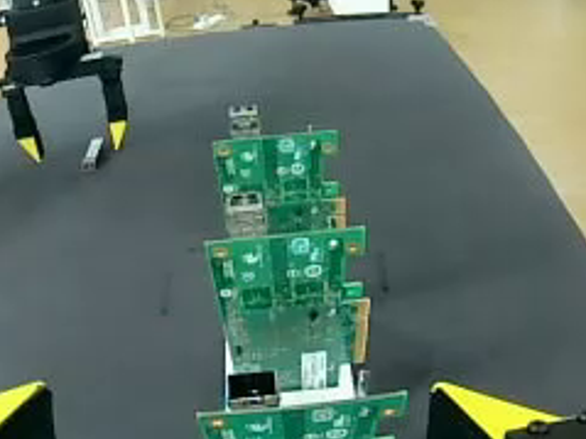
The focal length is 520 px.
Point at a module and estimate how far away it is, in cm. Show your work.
Location: (273, 180)
Endpoints: (219, 189), (329, 179)
Size in the image = sqrt((329 - 219)^2 + (189 - 179)^2) = 110 px
True size: about 5.9 cm
Depth = focal length * true size / size in the image = 520 * 5.9 / 110 = 27.9 cm
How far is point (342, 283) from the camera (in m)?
0.23
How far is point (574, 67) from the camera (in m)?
2.22
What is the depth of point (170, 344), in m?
0.35
